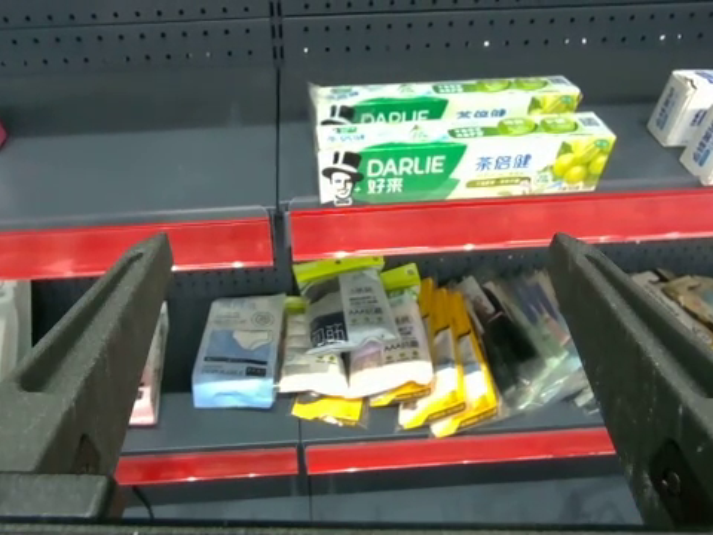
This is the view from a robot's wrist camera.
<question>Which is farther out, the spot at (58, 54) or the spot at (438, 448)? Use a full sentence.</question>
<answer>Of the spot at (58, 54) and the spot at (438, 448), the one sitting further away is the spot at (438, 448).</answer>
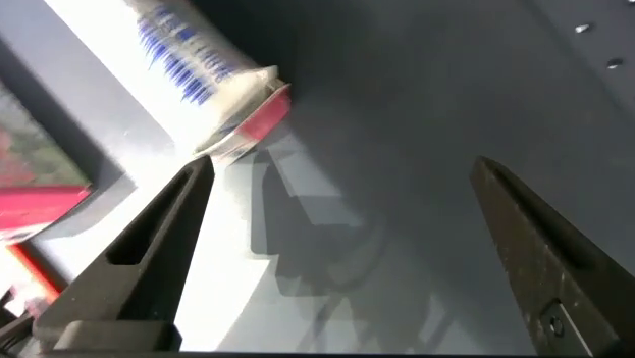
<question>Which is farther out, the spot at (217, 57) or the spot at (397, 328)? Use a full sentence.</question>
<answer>Of the spot at (217, 57) and the spot at (397, 328), the one sitting further away is the spot at (397, 328).</answer>
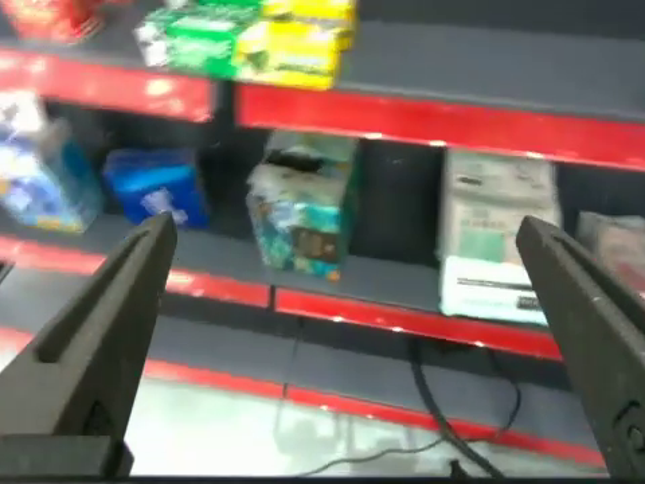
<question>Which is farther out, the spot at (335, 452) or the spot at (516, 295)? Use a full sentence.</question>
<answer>Of the spot at (335, 452) and the spot at (516, 295), the one sitting further away is the spot at (335, 452).</answer>
